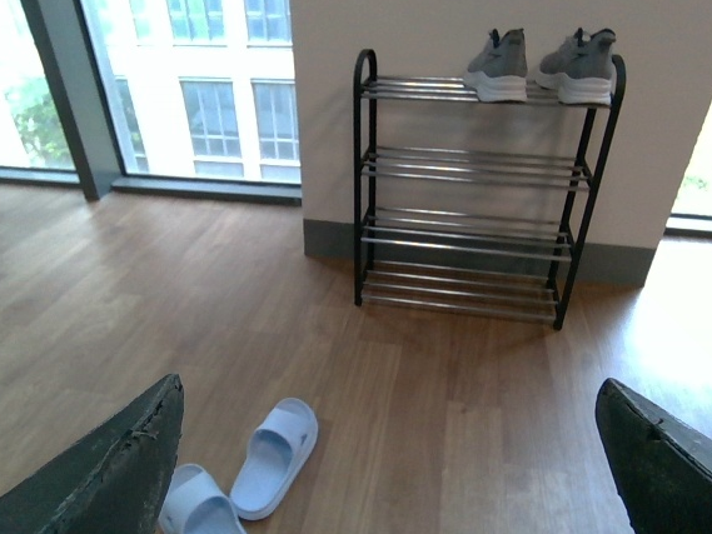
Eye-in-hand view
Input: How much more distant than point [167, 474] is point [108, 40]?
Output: 63.7in
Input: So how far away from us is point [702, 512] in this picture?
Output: 2.8in
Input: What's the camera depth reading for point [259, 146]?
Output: 70.9in
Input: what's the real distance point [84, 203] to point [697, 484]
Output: 71.1in
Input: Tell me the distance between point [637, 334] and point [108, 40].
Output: 72.2in
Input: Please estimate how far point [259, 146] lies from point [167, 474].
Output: 70.9in
